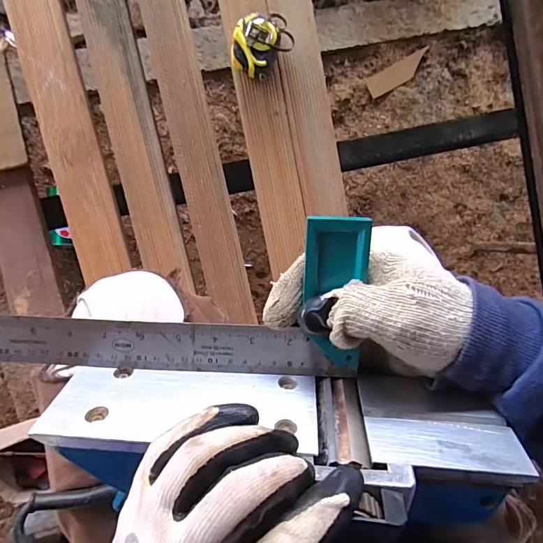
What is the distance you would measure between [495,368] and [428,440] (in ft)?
0.199

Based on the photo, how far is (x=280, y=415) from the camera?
0.244 m

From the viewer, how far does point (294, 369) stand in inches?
10.98

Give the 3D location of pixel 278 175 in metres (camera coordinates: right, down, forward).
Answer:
(0.011, -0.155, 0.644)

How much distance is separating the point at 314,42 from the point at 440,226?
127.3 centimetres

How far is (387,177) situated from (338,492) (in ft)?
5.342

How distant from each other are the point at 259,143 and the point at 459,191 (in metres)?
1.383

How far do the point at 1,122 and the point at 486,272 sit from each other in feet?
5.916

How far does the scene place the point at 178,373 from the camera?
0.913 feet

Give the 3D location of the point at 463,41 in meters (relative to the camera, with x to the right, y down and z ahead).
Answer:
(0.816, -0.980, 1.703)

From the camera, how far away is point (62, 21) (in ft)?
1.955

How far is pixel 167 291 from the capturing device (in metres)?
0.370

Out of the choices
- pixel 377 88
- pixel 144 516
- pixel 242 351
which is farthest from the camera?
pixel 377 88

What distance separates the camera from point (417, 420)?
24.8cm

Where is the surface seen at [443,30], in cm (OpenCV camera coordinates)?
(72.3, -101.3, 167.9)

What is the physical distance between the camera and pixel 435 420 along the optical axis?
248mm

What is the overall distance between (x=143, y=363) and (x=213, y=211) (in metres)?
0.392

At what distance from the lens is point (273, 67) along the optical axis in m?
0.626

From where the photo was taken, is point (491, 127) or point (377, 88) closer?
point (491, 127)

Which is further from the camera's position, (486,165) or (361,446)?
(486,165)

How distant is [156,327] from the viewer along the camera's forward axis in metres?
0.273

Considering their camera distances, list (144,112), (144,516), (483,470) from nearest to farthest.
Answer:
(144,516)
(483,470)
(144,112)

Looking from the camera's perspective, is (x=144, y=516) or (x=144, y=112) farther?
(x=144, y=112)
